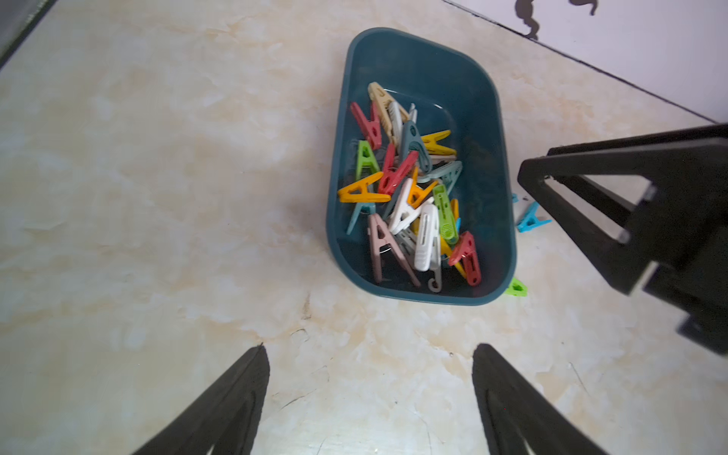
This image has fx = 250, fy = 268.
Find the distance between the spot at (x=484, y=298) and the spot at (x=596, y=320). Answer in meters. Answer in a sentence.
The distance is about 0.214m.
the depth at the spot at (x=484, y=298) in meters? Tell me briefly.
Roughly 0.193m from the viewpoint.
Let me know whether the spot at (x=528, y=235) is farther from the camera than 0.15m. (Y/N)
Y
Tell me the distance from the camera to the spot at (x=245, y=204). Answer in meters. Tell me briefly.
Looks like 0.231m.
What distance separates the spot at (x=504, y=338) from the spot at (x=477, y=137) in meters? Tell me briefly.
Somewhere around 0.202m.
Estimate the camera's range to the spot at (x=596, y=320). Answer in meters. Answer in a sentence.
The spot at (x=596, y=320) sits about 0.296m away.
What's the depth to the spot at (x=477, y=137) in meters? Tell me briefly.
Roughly 0.285m.
Estimate how far from the lens the spot at (x=217, y=38) is. Answer in meters. Tell me briefly.
0.272m from the camera.
